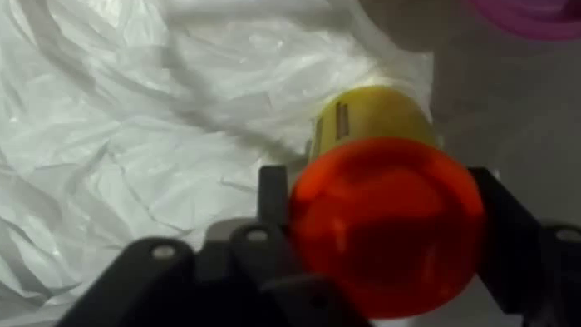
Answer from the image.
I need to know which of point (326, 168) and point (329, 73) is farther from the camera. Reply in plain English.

Comparing how far point (326, 168) and point (329, 73) are from the camera, the farther is point (329, 73).

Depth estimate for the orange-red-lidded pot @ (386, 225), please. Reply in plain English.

From where the picture was taken, the orange-red-lidded pot @ (386, 225) is about 14.6 centimeters away.

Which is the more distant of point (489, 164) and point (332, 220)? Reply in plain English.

Of the pair point (489, 164) and point (332, 220), the one farther out is point (489, 164).

